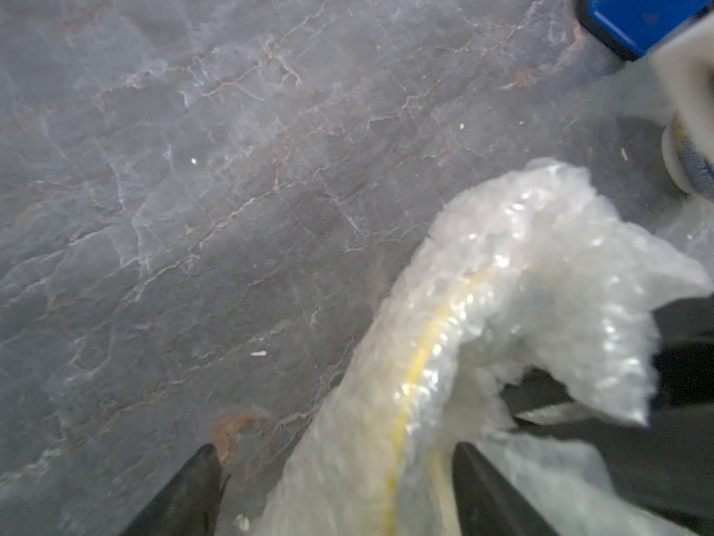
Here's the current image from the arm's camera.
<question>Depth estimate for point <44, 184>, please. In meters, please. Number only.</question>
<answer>0.100</answer>
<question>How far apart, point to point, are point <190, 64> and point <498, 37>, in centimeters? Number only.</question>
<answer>17.8</answer>
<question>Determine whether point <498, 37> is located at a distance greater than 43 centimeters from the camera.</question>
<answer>No</answer>
